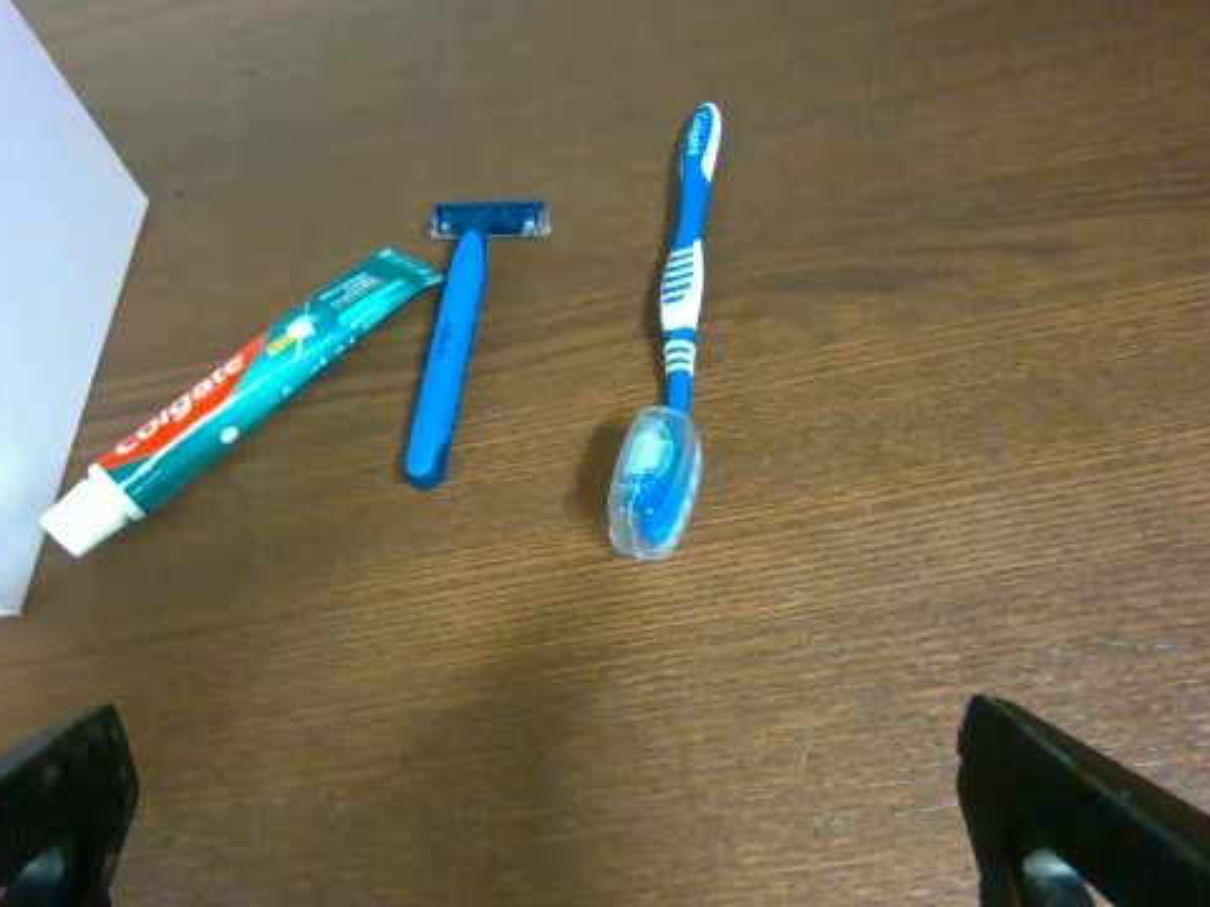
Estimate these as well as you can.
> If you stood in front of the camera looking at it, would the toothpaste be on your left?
No.
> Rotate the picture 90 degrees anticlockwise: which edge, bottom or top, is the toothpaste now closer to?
Bottom.
